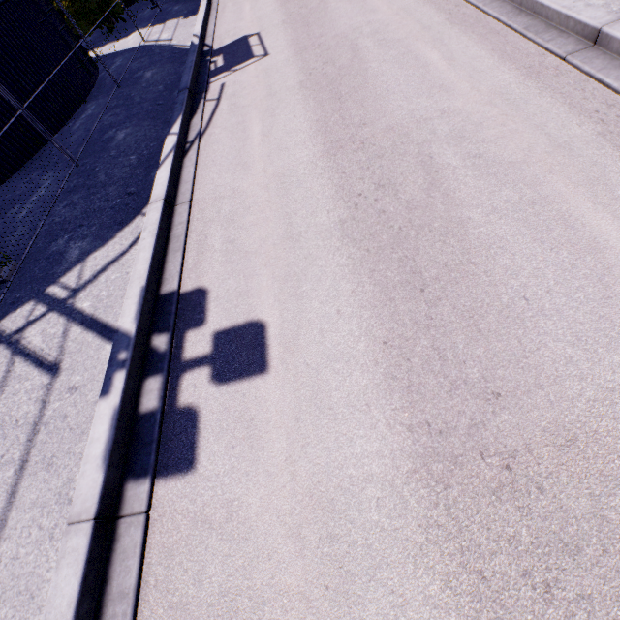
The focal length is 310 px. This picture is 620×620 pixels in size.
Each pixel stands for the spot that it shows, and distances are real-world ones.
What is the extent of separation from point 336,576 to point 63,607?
235cm

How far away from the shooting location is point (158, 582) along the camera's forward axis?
9.08ft

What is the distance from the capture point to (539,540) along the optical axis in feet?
7.16

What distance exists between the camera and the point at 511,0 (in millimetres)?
6059

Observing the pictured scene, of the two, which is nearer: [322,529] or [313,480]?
[322,529]

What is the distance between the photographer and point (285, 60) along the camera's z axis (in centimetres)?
826

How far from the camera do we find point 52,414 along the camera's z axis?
4.48 meters

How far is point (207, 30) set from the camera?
12.1 m

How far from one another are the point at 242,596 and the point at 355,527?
1074mm

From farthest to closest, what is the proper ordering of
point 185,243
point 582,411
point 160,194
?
point 160,194
point 185,243
point 582,411

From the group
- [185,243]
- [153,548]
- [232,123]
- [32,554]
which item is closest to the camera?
[153,548]

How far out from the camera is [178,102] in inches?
324

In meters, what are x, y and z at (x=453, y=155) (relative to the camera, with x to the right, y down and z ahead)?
(2.06, -2.22, 4.45)

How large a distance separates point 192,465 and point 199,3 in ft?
74.1

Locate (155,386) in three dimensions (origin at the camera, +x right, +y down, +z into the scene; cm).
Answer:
(-191, 94, 383)

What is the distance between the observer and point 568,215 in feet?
11.2

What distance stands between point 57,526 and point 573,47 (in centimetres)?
961

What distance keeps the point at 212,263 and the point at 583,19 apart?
678 cm

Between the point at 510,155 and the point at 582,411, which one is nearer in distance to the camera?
the point at 582,411

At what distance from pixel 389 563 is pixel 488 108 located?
5.96 meters

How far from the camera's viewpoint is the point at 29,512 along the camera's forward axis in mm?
3756

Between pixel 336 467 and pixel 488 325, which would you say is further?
pixel 488 325

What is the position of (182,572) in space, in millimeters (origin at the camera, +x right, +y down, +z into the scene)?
(-1132, 2328, 2754)
